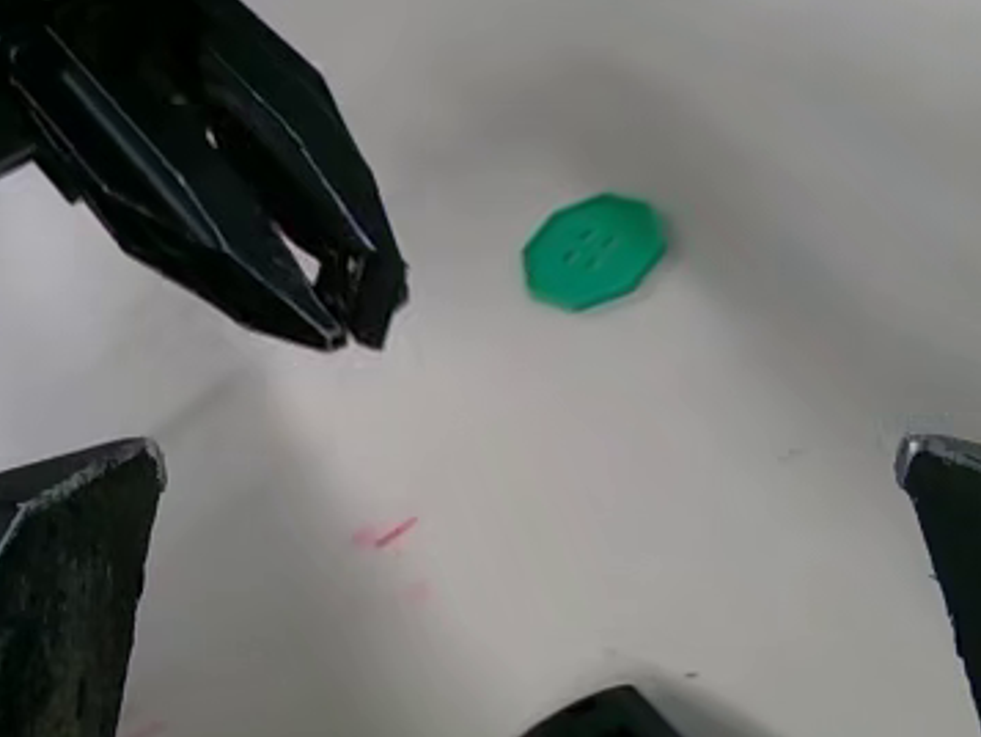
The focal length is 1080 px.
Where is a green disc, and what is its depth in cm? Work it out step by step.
Location: (600, 246)
Edge pixels: (525, 277), (664, 226)
Size in the image = sqrt((664 - 525)^2 + (277 - 226)^2) = 148 px
Real size ≈ 4.6 cm
Distance = focal length * real size / size in the image = 1080 * 4.6 / 148 = 33.6 cm
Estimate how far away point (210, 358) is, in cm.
39.6
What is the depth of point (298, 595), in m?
0.308
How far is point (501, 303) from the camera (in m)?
0.346
